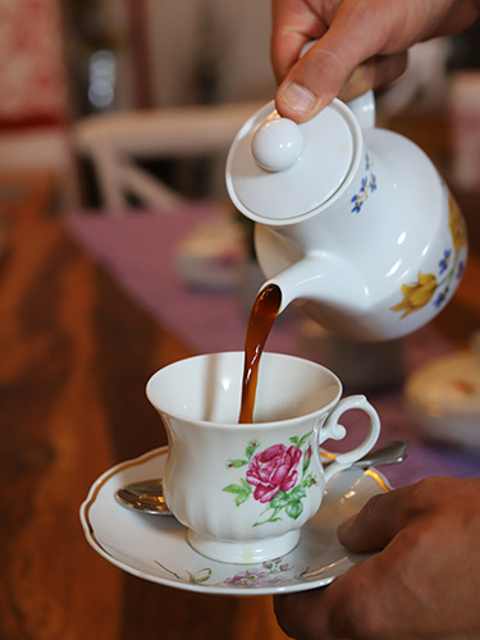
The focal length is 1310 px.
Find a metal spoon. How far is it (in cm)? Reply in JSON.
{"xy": [156, 501], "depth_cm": 63.7}
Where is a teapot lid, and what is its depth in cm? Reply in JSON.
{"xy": [291, 161], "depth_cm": 62.8}
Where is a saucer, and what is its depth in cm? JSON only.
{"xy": [209, 575], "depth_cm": 58.9}
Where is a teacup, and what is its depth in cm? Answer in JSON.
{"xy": [255, 457], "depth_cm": 58.7}
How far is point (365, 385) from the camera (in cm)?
87.3
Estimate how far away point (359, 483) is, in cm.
65.0
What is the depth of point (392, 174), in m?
0.686
